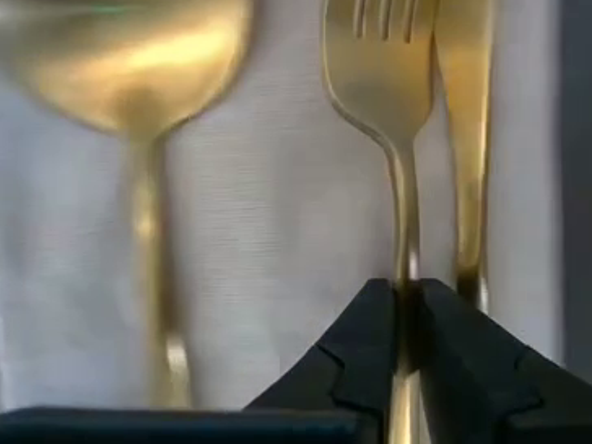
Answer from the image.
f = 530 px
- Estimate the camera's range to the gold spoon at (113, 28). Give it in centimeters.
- 10.9 cm, roughly.
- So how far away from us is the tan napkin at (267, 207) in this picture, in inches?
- Looks like 4.6 in.
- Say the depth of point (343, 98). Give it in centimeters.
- 11.0 cm or so.
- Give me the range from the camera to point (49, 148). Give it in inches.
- I'd estimate 4.6 in.
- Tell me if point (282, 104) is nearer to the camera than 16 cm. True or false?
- true
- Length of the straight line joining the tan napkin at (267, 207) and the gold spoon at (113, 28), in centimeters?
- Just about 4.8 cm.
